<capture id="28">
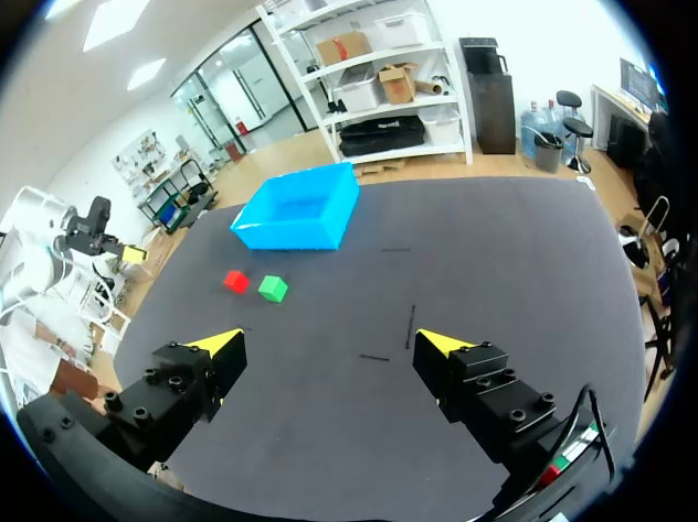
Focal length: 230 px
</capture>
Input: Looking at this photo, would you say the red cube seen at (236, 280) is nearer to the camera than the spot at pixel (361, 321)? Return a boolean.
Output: False
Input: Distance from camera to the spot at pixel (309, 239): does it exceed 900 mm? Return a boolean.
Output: False
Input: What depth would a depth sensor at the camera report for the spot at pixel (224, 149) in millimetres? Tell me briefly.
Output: Around 3624 mm.
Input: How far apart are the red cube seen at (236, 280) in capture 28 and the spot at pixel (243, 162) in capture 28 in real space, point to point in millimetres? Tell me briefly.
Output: About 3991 mm, straight-line.
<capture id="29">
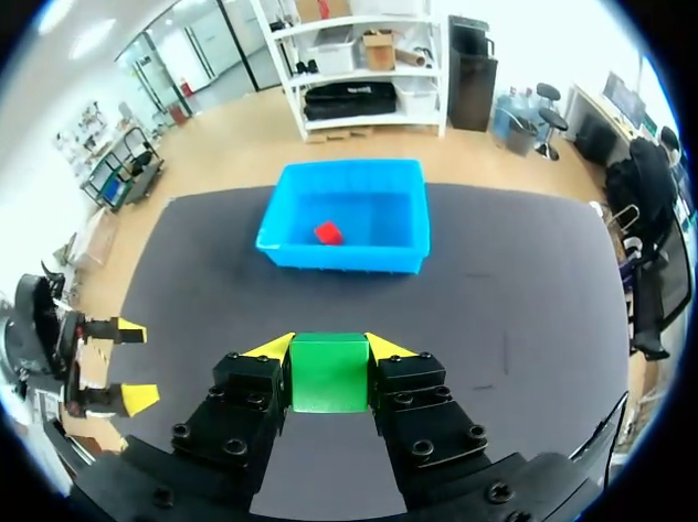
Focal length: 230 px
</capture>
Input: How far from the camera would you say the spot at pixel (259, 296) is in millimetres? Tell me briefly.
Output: Looks like 349 mm.
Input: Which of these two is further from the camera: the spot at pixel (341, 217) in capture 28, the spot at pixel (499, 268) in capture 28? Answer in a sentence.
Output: I think the spot at pixel (341, 217) in capture 28.
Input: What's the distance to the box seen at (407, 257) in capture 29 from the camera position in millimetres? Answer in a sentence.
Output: That's 280 mm.
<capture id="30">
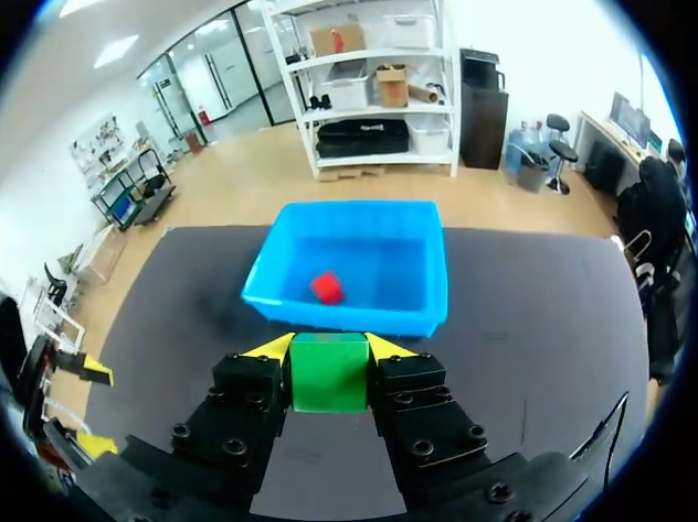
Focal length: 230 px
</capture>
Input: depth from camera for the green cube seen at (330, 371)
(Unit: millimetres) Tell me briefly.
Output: Roughly 86 mm.
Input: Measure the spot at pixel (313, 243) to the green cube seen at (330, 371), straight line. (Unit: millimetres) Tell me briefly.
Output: About 307 mm apart.
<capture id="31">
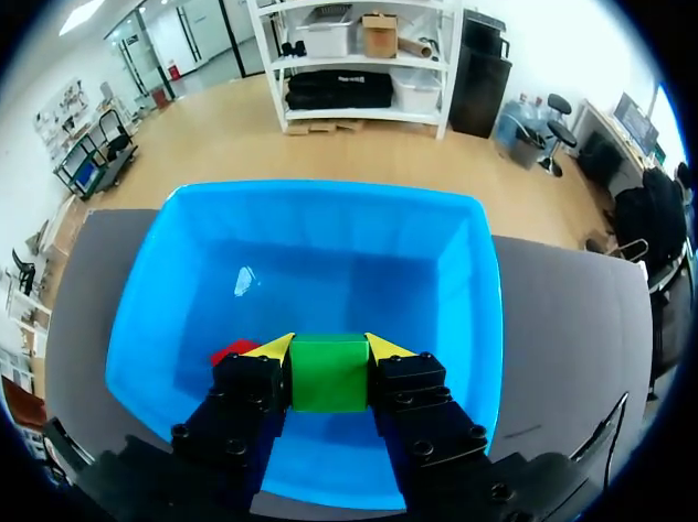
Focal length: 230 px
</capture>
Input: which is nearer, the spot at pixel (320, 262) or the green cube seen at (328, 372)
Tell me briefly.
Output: the green cube seen at (328, 372)
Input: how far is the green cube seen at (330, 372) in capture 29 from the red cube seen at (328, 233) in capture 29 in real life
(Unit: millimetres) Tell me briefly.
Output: Around 271 mm.
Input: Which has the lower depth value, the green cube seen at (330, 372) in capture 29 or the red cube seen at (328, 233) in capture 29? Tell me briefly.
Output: The green cube, it seems.
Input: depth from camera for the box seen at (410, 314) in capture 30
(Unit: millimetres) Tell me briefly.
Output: Approximately 213 mm.
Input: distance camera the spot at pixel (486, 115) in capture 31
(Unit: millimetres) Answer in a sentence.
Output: The spot at pixel (486, 115) in capture 31 sits about 1214 mm away.
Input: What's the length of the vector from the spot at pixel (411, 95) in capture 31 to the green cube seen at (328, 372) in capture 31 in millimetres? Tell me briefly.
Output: Close to 1539 mm.
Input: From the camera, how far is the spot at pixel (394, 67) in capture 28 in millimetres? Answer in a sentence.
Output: That's 1163 mm.
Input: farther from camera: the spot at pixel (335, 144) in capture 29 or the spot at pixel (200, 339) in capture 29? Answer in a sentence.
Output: The spot at pixel (335, 144) in capture 29, it's more distant.
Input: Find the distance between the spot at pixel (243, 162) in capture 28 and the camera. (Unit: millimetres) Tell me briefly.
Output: 3565 mm from the camera.
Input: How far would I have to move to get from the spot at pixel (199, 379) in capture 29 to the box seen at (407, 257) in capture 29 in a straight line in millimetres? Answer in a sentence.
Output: I get 371 mm.
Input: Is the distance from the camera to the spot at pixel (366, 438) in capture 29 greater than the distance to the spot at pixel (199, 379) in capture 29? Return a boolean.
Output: False
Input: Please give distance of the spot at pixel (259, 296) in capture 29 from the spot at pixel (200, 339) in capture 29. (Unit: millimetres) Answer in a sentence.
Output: It's about 134 mm.
